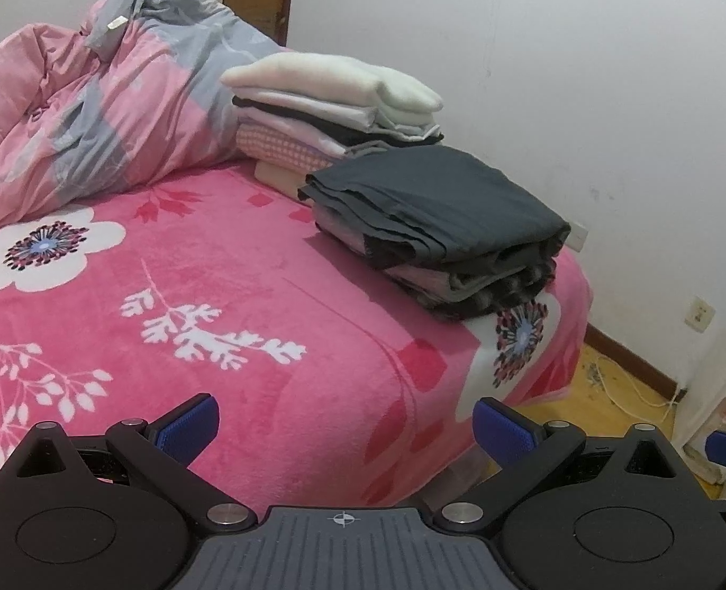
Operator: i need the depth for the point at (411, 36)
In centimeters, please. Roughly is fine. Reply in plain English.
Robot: Maybe 127 cm.
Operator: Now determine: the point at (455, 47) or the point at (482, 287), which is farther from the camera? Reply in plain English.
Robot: It's the point at (455, 47).
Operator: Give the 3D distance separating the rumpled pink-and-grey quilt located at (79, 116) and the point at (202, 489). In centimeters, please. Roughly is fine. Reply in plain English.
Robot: About 68 cm apart.
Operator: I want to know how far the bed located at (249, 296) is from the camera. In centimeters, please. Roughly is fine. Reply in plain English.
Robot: 37 cm.
